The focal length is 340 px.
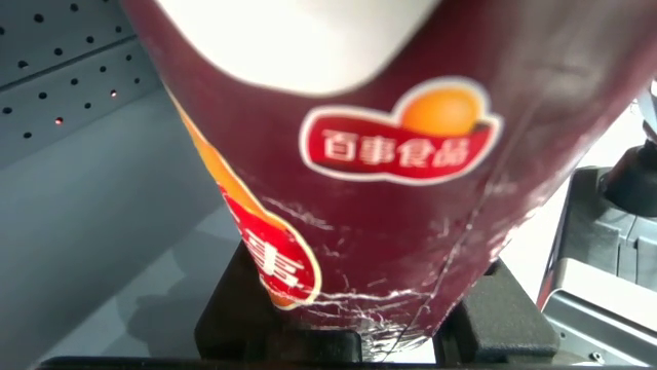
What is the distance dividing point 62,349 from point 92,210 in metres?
0.095

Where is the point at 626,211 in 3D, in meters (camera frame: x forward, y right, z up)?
(0.412, 0.369, -0.027)

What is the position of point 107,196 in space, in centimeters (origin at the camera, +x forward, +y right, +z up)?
(25.1, -16.6, -0.6)

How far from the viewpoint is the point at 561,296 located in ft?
1.146

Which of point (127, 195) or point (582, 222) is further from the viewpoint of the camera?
point (582, 222)

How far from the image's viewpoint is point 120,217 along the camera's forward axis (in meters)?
0.242

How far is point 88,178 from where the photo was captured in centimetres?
26.0

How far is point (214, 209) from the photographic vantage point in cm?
26.0

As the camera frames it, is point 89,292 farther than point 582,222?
No

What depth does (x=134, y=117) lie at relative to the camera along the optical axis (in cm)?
31.0

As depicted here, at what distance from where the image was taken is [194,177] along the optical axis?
275 mm

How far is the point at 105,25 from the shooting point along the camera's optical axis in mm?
271

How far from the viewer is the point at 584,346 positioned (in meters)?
0.337

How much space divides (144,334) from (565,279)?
0.396m

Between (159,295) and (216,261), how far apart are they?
0.130ft

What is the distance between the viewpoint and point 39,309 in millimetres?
197

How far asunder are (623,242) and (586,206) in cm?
5.7

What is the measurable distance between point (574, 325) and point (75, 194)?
47.5 cm

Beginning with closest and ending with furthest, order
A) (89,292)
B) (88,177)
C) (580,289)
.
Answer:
1. (89,292)
2. (88,177)
3. (580,289)

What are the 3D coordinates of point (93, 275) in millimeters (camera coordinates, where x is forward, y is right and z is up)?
(214, -150, -56)

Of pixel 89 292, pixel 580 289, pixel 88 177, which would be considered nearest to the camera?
pixel 89 292

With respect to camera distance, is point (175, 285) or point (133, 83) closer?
point (175, 285)

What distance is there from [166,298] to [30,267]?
0.286ft
